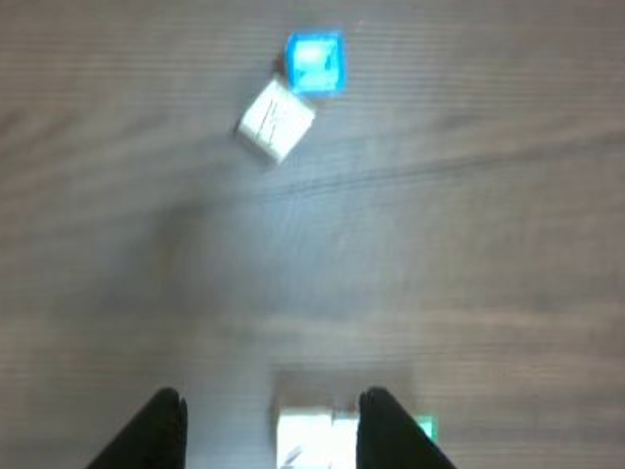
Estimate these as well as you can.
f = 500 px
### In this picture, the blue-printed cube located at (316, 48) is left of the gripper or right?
Right

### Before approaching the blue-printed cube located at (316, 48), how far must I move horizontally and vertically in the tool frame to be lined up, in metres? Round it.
Right 0.03 metres, up 0.04 metres

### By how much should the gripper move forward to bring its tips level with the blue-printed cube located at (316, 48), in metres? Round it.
0.21 metres

